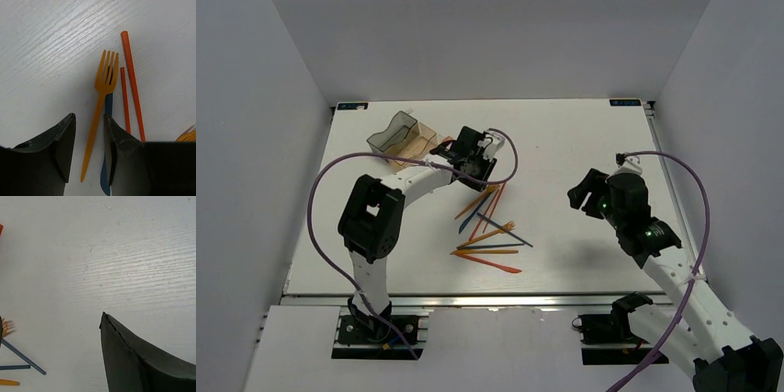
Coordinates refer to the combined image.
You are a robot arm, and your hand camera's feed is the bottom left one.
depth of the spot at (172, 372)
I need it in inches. About 2.8 inches
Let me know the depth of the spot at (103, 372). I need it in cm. About 31.0 centimeters
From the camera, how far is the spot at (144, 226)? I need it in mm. About 313 millimeters
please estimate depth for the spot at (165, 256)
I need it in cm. About 30.2 centimeters
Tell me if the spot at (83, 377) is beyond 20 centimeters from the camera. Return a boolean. True
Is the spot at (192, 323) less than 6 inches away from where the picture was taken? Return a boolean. False
